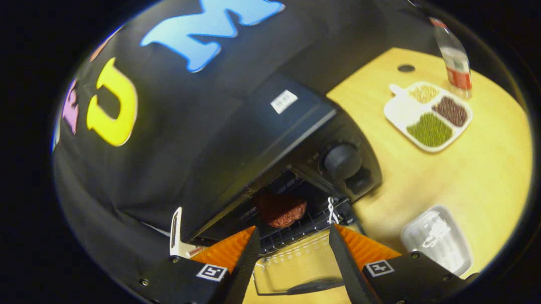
Prompt: Looking at this photo, what's the depth of the black electric oven at pixel (x=289, y=144)?
Response: 13.8 cm

Prompt: Depth reading at the spot at (x=351, y=123)?
Response: 12.6 cm

Prompt: Tell me the distance from the viewpoint to the spot at (x=242, y=218).
Response: 35.6 cm

